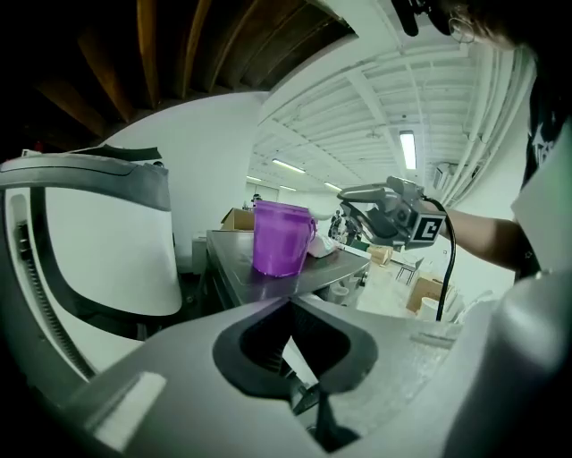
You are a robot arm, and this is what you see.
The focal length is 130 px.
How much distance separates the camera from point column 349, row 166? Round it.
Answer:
338 centimeters
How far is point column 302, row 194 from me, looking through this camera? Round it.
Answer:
510 centimeters
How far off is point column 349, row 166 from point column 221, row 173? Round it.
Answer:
340 centimeters
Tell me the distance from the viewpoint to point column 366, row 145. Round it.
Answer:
218 centimeters
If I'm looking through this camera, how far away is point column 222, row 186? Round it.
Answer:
139 centimeters
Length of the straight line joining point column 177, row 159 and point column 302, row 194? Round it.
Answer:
449 centimeters
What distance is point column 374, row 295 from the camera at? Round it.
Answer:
221 centimeters
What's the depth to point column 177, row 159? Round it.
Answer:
98 centimeters
